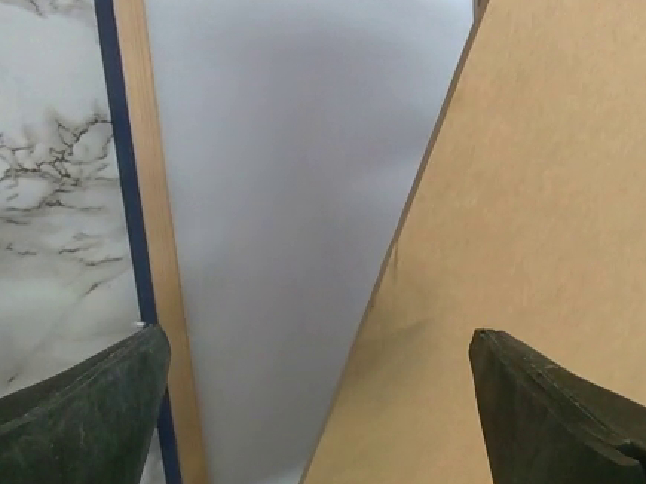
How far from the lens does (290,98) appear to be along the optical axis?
359mm

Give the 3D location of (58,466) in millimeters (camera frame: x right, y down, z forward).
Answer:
(-41, 35, 91)

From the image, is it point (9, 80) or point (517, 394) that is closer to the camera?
point (517, 394)

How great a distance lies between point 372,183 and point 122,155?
0.606 ft

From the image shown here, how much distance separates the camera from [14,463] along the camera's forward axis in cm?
7.9

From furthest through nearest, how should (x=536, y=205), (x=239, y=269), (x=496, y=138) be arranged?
(x=239, y=269), (x=536, y=205), (x=496, y=138)

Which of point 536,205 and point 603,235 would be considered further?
point 603,235

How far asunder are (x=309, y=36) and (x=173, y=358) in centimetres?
21.1

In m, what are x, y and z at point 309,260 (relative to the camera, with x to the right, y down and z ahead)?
(-0.008, 0.012, 0.377)

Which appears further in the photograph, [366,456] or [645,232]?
[645,232]

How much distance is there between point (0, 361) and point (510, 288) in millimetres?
216

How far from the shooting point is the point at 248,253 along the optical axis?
34.3cm

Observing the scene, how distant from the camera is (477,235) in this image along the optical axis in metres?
0.163

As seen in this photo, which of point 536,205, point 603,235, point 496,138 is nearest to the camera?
point 496,138

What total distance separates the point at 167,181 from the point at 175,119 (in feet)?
0.133

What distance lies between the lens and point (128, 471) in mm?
120

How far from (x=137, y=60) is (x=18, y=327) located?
0.131 m

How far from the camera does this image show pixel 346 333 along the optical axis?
1.325 ft

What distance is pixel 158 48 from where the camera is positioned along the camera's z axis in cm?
29.9

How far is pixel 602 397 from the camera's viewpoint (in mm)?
94

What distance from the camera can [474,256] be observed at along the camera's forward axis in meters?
0.167

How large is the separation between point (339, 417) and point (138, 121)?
175 mm

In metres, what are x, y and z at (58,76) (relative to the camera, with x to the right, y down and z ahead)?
(-0.117, -0.073, 0.267)
